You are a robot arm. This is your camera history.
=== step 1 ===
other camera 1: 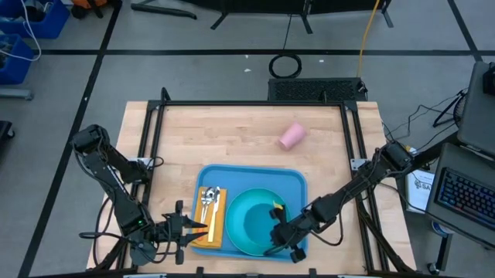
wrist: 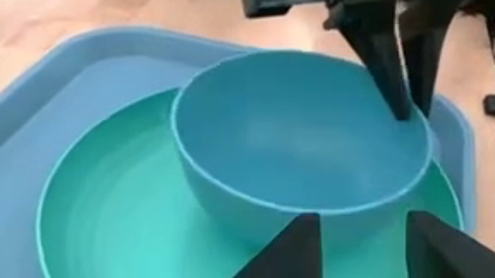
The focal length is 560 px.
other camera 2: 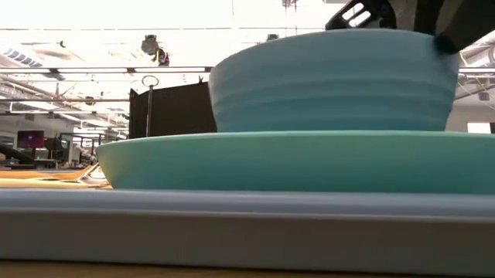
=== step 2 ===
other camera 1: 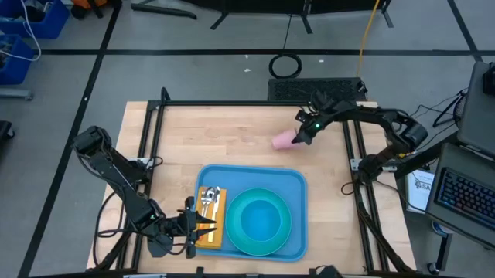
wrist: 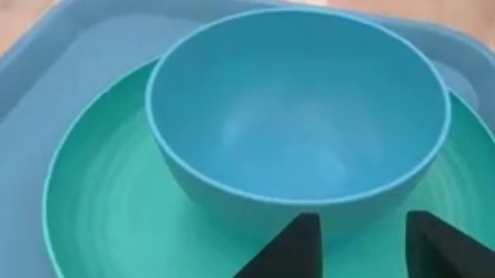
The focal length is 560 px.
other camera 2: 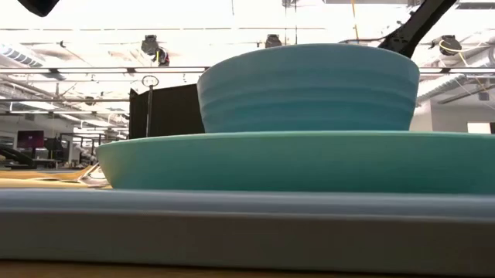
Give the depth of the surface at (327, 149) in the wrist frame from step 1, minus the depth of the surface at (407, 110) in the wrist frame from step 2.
8.0 cm
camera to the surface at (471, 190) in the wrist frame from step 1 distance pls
roughly 37.9 cm
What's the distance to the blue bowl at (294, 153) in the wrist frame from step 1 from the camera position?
roughly 39.5 cm
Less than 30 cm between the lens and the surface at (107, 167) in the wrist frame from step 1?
no
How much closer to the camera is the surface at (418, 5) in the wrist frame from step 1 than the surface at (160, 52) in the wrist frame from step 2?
12.4 cm
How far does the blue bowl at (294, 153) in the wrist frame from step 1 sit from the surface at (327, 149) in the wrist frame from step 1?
roughly 2.3 cm
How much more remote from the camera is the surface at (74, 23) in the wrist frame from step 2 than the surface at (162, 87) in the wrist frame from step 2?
roughly 16.5 cm
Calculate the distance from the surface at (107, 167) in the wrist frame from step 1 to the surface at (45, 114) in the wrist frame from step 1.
roughly 10.4 cm
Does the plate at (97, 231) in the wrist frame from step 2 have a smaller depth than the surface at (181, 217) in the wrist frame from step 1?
yes
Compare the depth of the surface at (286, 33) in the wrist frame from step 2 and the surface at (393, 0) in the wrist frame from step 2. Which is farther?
the surface at (393, 0) in the wrist frame from step 2
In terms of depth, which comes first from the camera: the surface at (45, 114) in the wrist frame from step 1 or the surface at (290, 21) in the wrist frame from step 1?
the surface at (45, 114) in the wrist frame from step 1
